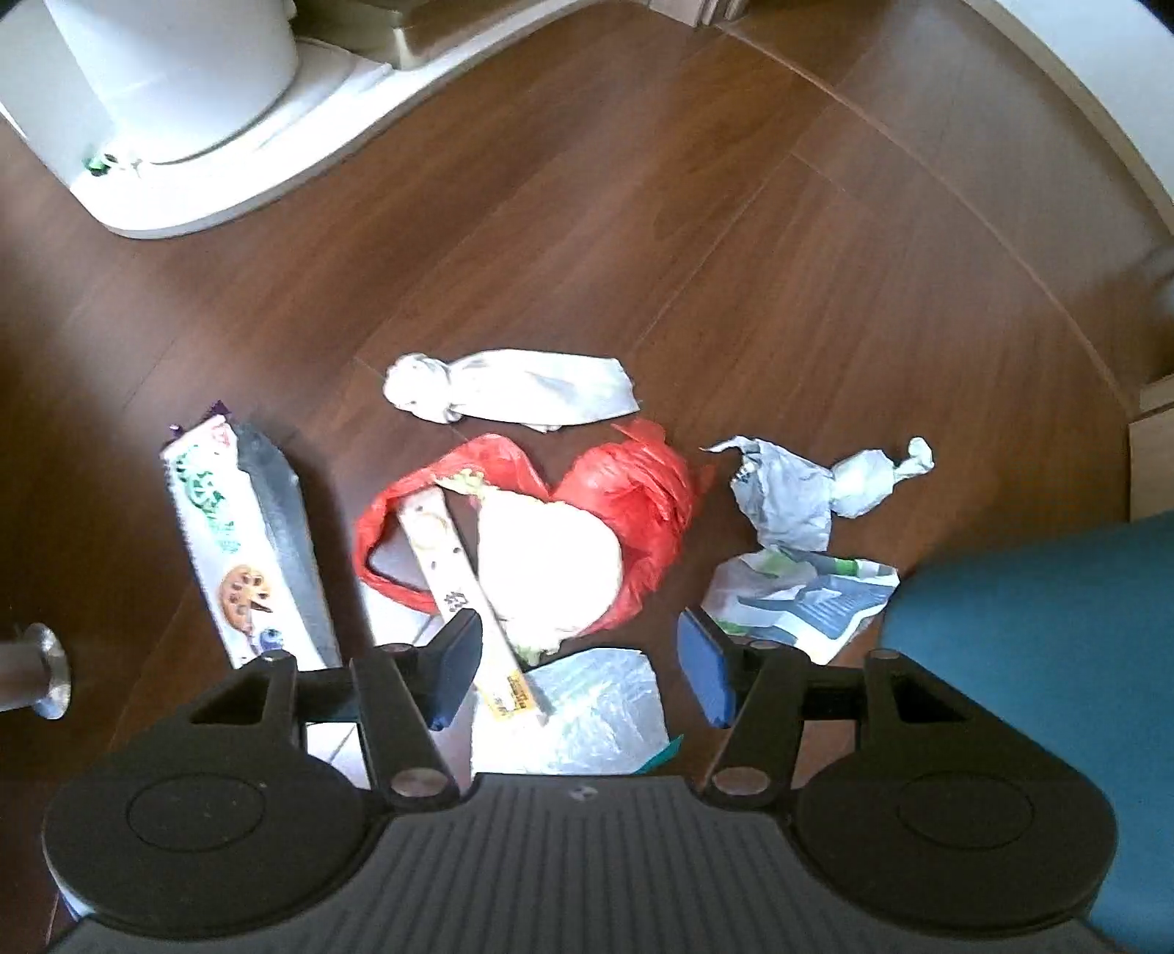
Input: Let me know the depth of the white paper at (x=536, y=389).
Output: 0.333m
Input: How long do you think the white paper at (x=536, y=389) is?
Output: 0.155m
Input: Not the pixel distance, the real one: how far is the white paper at (x=536, y=389) from the red plastic bag at (x=637, y=485)?
Output: 0.090m
Input: How far is the red plastic bag from where the picture was taken?
Output: 0.298m
